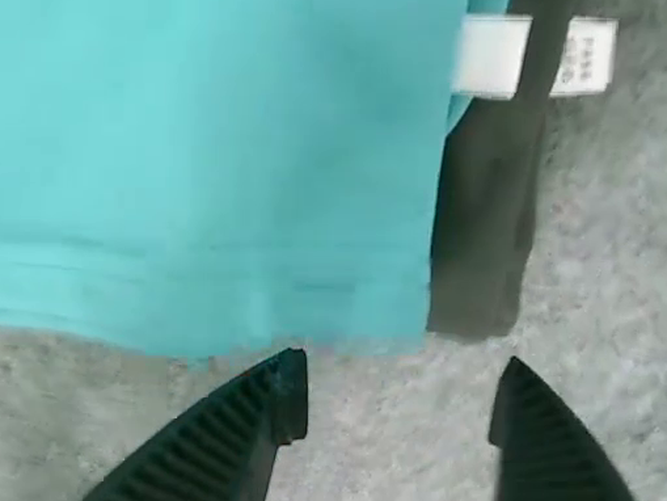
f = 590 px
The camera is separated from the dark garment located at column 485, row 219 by 0.135 m.
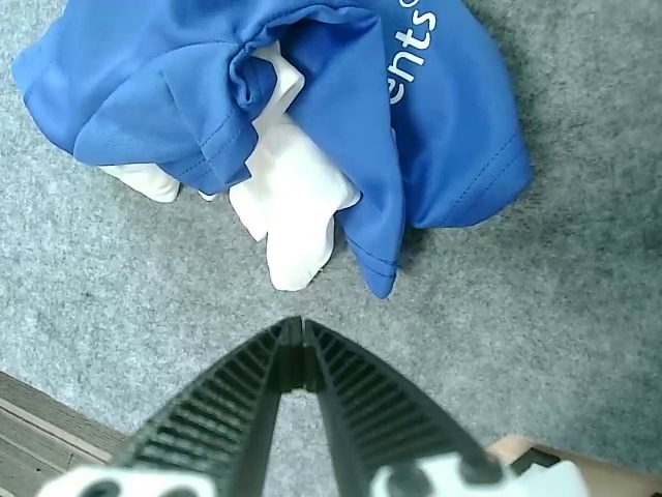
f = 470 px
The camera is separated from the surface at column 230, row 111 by 0.181 m.
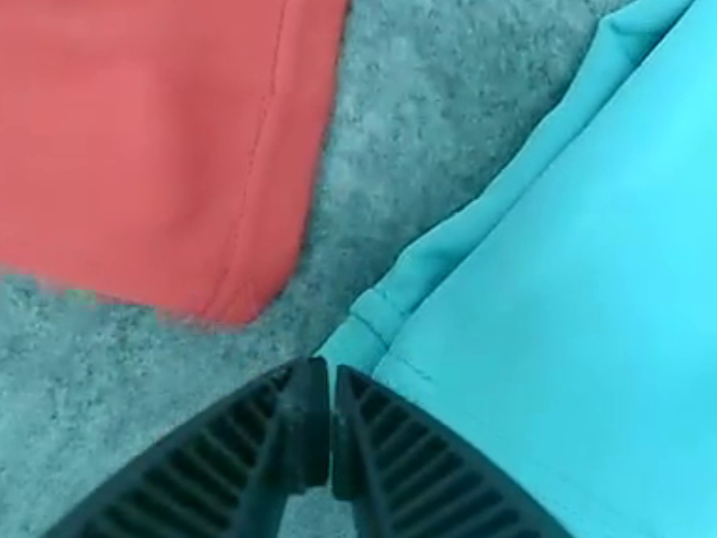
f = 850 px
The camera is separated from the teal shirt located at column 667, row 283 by 0.208 m.
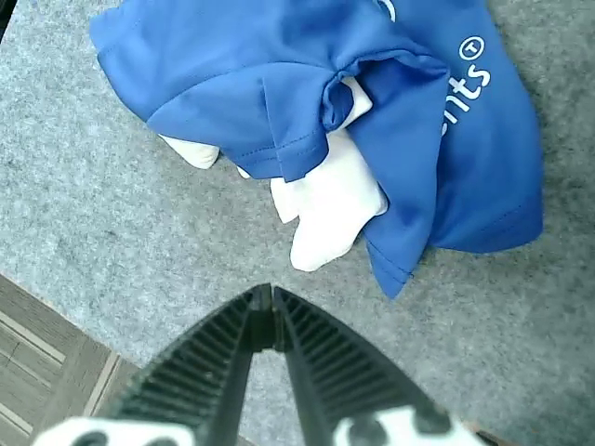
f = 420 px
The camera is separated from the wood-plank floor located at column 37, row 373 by 1.161 m.
